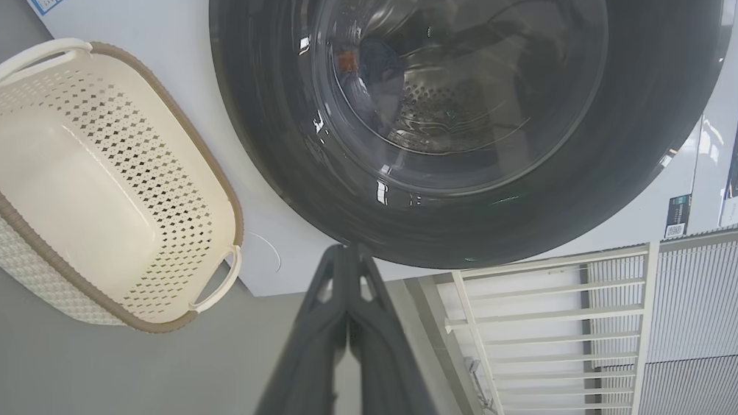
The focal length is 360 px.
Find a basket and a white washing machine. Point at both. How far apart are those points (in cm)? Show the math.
Basket: pixel (77, 182), depth: about 44.5 cm
White washing machine: pixel (472, 101), depth: about 41.3 cm
Difference in the image plane: about 49.5 cm
Depth difference = 44.5 - 41.3 = 3.2 cm
Total distance = sqrt(difference in the image plane^2 + depth difference^2) = sqrt(49.5^2 + 3.2^2) = 49.6 cm
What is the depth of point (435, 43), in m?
0.392
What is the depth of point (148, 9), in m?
0.390
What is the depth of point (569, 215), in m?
0.384
